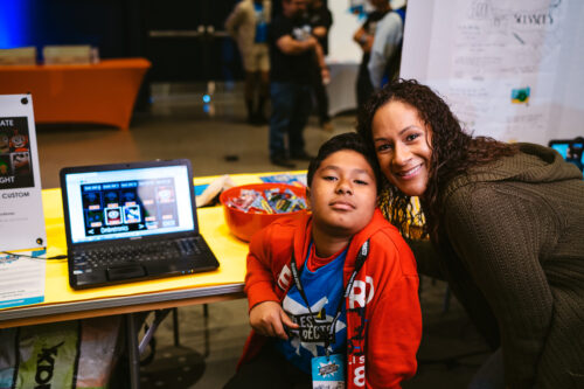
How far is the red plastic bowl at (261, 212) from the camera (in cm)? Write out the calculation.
Edge pixels: (229, 231), (305, 187)
Real size ~ 28.2 cm
Apparent size = sqrt((305 - 229)**2 + (231 - 187)**2) = 88 px
Focal length ~ 500 px
Depth = focal length * real size / apparent size = 500 * 28.2 / 88 = 160.2 cm
